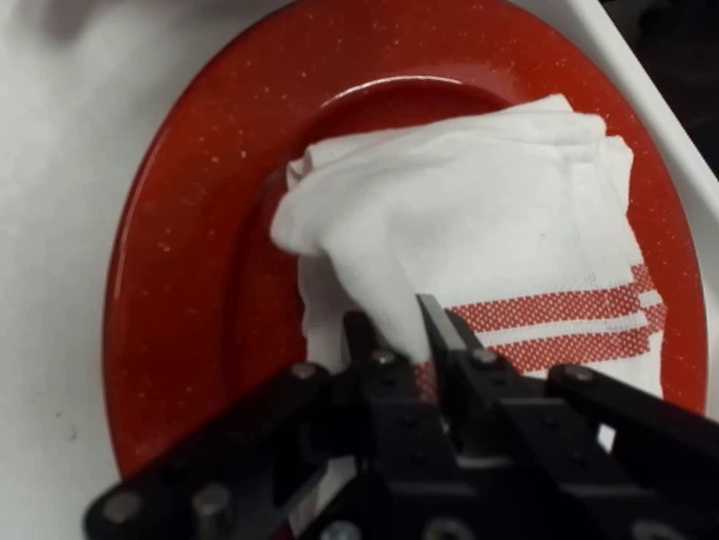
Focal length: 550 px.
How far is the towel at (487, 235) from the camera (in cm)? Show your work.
True span: about 12.6 cm
Endpoints: (272, 220), (638, 247)
Span in the image = sqrt((638 - 272)^2 + (247 - 220)^2) = 367 px
Depth = focal length * true span / span in the image = 550 * 12.6 / 367 = 18.9 cm
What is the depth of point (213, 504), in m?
0.085
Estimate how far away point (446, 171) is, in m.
0.173
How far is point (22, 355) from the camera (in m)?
0.163
